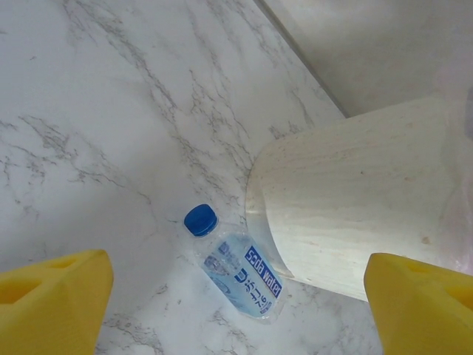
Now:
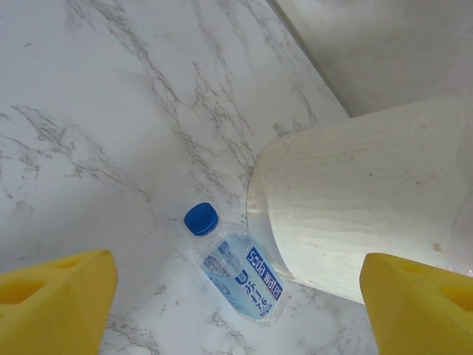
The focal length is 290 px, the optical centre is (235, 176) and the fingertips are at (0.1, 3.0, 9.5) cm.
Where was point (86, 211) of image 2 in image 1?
[90, 215]
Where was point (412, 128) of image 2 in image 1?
[401, 127]
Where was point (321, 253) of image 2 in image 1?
[317, 250]
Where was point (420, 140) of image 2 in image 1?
[408, 138]
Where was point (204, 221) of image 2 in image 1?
[203, 221]
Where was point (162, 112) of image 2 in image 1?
[160, 118]
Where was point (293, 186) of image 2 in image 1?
[288, 186]
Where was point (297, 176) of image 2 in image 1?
[293, 176]
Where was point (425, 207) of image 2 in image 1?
[413, 202]
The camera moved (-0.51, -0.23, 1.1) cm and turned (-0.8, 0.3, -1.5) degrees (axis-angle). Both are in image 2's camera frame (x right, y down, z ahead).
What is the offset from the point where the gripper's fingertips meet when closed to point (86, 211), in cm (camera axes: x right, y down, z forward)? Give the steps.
Same point in image 1: (90, 215)
Lens distortion: small
With the camera's turn undone = (90, 215) rotated by (0.8, -0.3, 1.5) degrees = (87, 207)
Parallax in y = 207 - 211 = -4 px, too small to triangulate
Depth by eye ≈ 24.6 cm
Right of the camera = (x - centre x) * depth / focal length = (86 - 235) * 24.6 / 290 = -12.6 cm
Down from the camera = (y - centre y) * depth / focal length = (211 - 176) * 24.6 / 290 = 3.0 cm
Offset = (right, down, depth) - fingertips = (-12.6, 3.0, 24.6) - (0.1, 3.0, 9.5) = (-12.7, 0.0, 15.1) cm
Between the fingers? no
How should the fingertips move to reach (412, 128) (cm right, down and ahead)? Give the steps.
Same point in image 1: (401, 127)
Lens distortion: small, but the shift is too small to rely on once the turn is undone
Depth by eye ≈ 25.9 cm
Right of the camera ≈ 16.0 cm
Down from the camera ≈ -4.3 cm
Offset = (right, down, depth) - fingertips = (16.0, -4.3, 25.9) - (0.1, 3.0, 9.5) = (15.9, -7.3, 16.4) cm
Between the fingers? no
